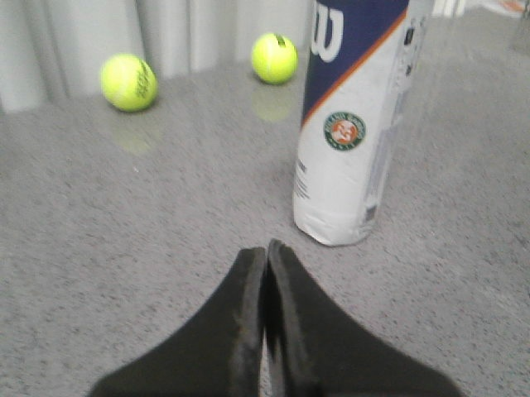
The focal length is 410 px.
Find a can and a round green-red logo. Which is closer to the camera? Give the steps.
Can: pixel (367, 41), depth ≈ 23.4 cm
Round green-red logo: pixel (344, 128), depth ≈ 26.7 cm
Depths: 23.4 < 26.7
Answer: can
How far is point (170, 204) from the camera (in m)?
0.396
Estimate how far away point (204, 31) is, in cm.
61.9
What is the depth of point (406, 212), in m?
0.404
